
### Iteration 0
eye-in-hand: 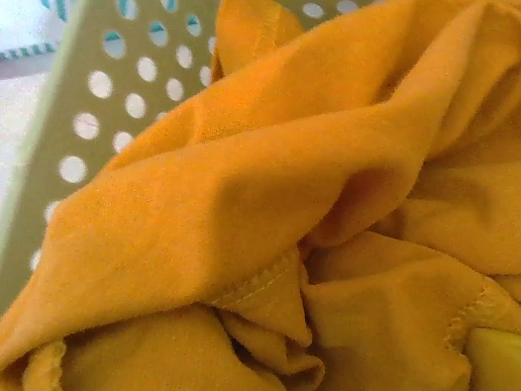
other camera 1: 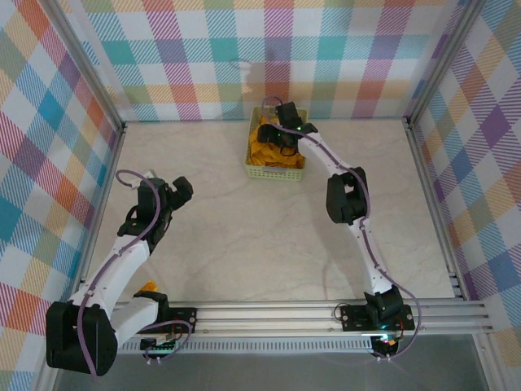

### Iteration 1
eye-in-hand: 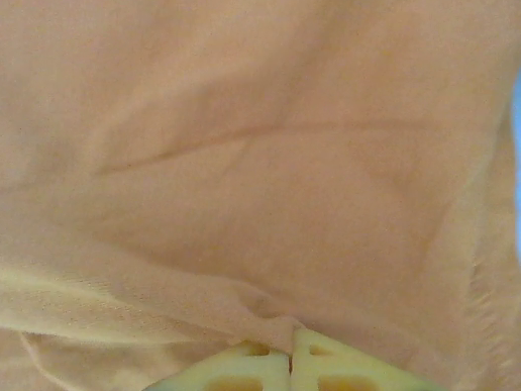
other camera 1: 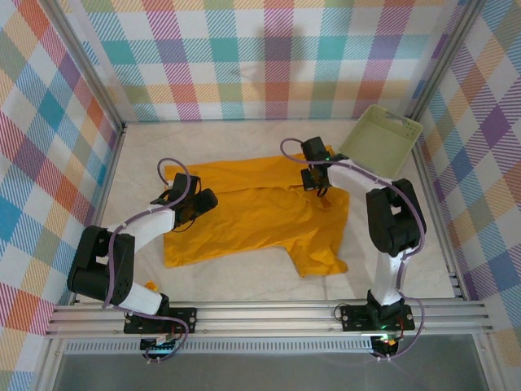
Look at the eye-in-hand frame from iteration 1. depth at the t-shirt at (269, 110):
5.6 inches
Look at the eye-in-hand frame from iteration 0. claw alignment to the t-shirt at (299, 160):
right by 0.0 inches, up by 1.9 inches
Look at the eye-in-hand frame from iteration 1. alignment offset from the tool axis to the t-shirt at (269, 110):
left by 0.3 inches, up by 1.5 inches
